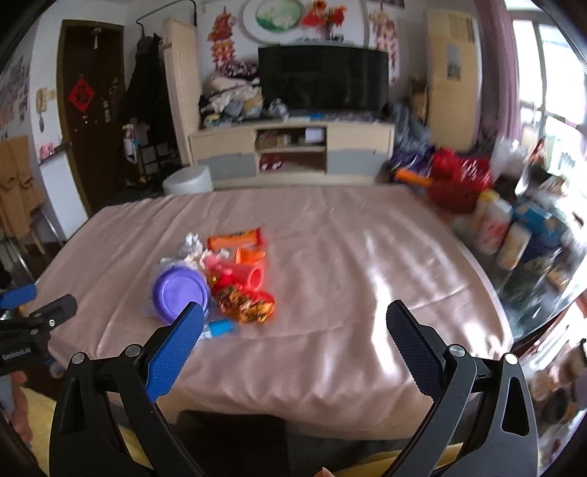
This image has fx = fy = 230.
d_depth(pixel (200,122), pixel (249,393)) (m):
1.37
d_depth(pixel (355,165), pixel (208,280)) (m):
1.21
pixel (327,61) depth (m):
1.38
pixel (266,149) depth from viewpoint (m):
1.51
distance between pixel (327,61) and pixel (273,91) (m):
0.52
measured depth of pixel (273,91) (m):
1.52
spatial distance pixel (200,122) to pixel (249,393) (m):
1.92
